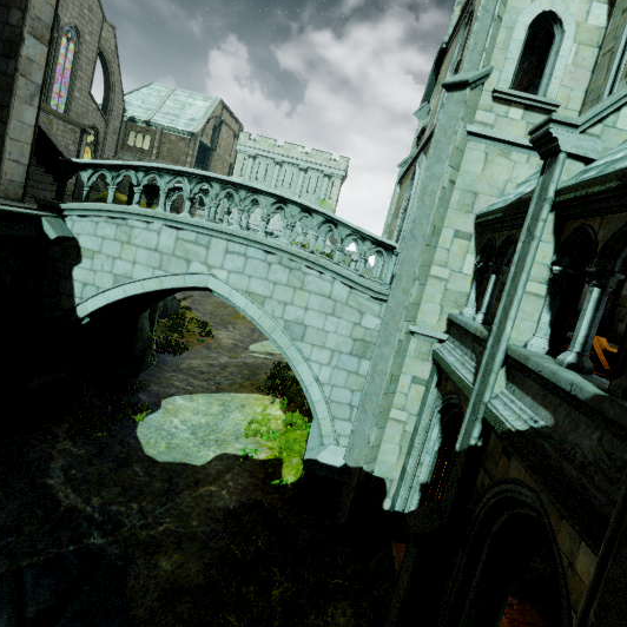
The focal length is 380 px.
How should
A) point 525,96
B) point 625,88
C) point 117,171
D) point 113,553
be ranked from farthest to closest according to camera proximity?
point 117,171
point 113,553
point 525,96
point 625,88

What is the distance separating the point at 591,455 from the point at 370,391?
5.67 m

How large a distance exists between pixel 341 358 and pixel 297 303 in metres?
1.79

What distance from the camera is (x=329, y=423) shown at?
9915 mm

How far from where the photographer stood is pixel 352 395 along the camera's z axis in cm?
977

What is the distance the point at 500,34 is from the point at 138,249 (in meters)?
9.94

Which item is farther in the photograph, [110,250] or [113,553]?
[110,250]

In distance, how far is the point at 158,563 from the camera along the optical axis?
27.6 feet

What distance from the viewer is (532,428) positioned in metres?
4.64

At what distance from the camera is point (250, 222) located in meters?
46.8

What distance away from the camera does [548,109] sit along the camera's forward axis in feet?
26.1

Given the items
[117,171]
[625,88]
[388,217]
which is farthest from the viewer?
[388,217]

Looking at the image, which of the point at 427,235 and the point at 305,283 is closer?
the point at 427,235

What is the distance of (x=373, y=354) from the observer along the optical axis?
919 cm

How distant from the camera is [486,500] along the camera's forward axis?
5.63 metres

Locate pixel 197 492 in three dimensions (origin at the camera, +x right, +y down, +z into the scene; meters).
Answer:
(-3.08, 4.73, 10.50)

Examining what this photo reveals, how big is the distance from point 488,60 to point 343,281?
5.93 metres

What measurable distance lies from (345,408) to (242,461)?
416 centimetres

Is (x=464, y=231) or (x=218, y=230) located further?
(x=218, y=230)

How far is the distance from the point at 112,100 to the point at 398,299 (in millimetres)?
39444

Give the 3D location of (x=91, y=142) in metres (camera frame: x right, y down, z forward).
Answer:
(-20.68, -16.02, 34.80)

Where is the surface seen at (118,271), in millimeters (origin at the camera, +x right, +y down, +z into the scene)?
(-5015, -1099, 9824)

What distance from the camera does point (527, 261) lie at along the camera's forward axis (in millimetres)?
5341
